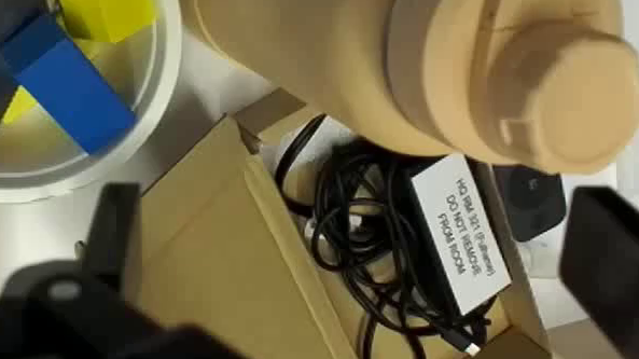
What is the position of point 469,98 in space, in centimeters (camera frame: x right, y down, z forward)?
(4.1, -2.3, 23.0)

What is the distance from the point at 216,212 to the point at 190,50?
9.5cm

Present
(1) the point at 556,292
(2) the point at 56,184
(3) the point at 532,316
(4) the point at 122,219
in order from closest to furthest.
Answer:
(4) the point at 122,219 < (2) the point at 56,184 < (3) the point at 532,316 < (1) the point at 556,292

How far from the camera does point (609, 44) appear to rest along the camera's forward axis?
0.22 meters

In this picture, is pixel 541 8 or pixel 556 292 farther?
pixel 556 292

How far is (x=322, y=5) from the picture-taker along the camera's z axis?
0.27 metres

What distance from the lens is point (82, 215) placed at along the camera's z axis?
0.44 m

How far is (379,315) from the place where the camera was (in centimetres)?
51.0

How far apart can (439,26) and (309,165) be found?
0.26 metres

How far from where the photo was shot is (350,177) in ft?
1.56

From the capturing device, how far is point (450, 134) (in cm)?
23.4

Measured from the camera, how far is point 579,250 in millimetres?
163

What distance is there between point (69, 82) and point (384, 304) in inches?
10.28

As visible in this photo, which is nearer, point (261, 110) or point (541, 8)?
point (541, 8)

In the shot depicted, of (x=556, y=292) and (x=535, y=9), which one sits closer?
(x=535, y=9)

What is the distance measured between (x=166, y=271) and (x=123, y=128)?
7.3 cm

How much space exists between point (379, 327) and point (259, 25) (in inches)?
10.87

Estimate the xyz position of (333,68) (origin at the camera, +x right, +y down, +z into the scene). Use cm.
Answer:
(0.4, -3.7, 26.4)

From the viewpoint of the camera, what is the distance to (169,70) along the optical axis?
37.3cm

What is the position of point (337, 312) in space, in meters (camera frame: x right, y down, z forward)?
(0.010, 0.083, 0.511)

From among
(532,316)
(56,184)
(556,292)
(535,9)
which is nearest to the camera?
(535,9)

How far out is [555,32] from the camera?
221 mm

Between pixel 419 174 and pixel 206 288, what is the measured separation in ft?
0.47
